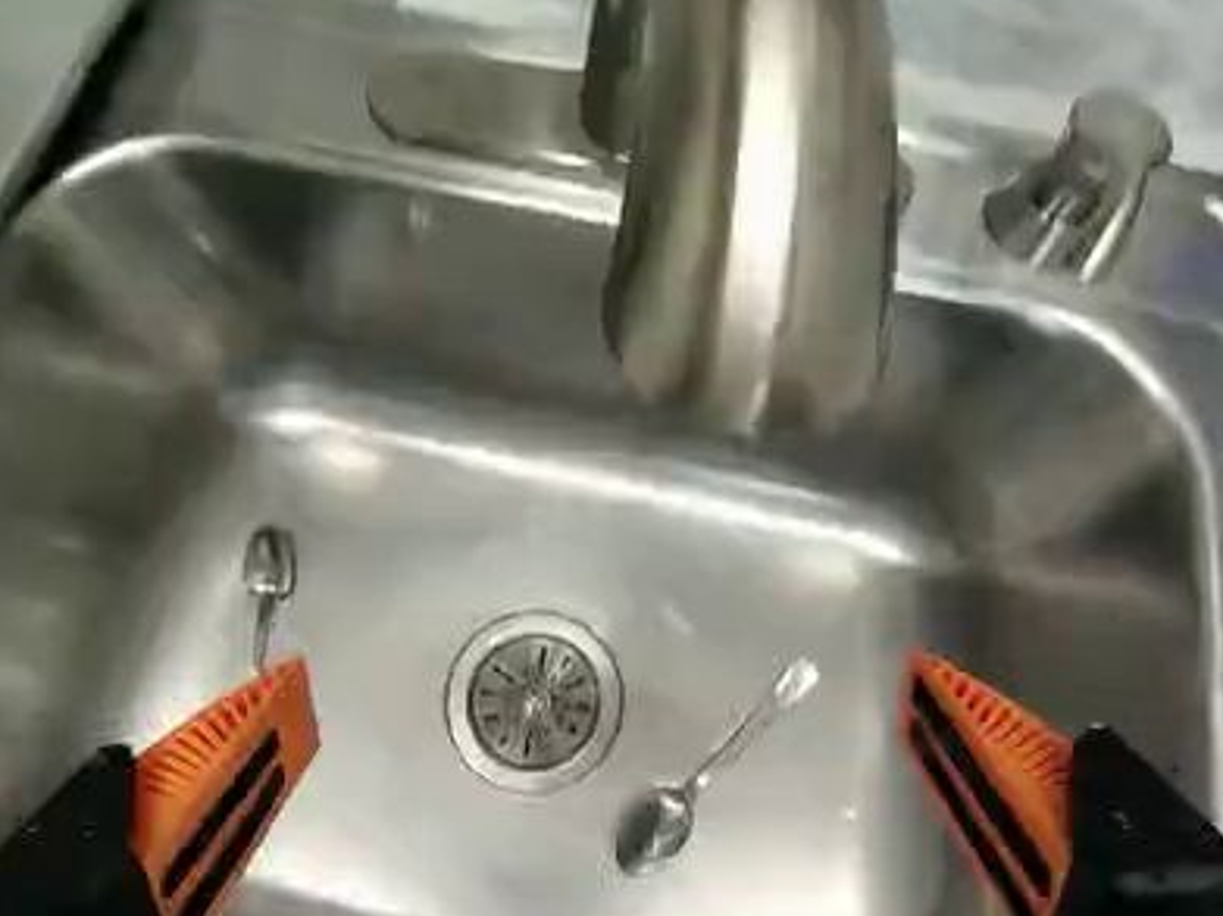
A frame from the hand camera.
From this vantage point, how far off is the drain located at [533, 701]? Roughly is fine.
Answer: Approx. 48 cm.
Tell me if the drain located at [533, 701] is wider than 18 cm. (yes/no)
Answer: No.
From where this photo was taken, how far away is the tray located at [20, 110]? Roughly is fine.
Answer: Approx. 35 cm.
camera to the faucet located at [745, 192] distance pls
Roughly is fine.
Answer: Approx. 11 cm.
